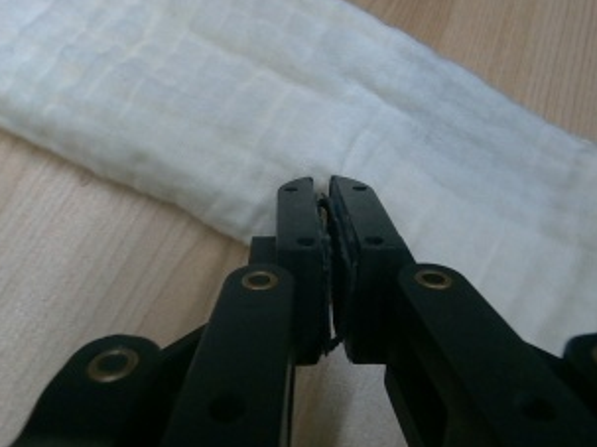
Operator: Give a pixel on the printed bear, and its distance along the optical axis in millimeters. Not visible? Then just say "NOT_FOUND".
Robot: NOT_FOUND
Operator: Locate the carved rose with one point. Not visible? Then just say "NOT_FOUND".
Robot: NOT_FOUND
Operator: How far from the camera would you say the cloth at column 318, row 103 is (millimeters)? Digits only. Not visible? Then just say "NOT_FOUND".
Robot: 112
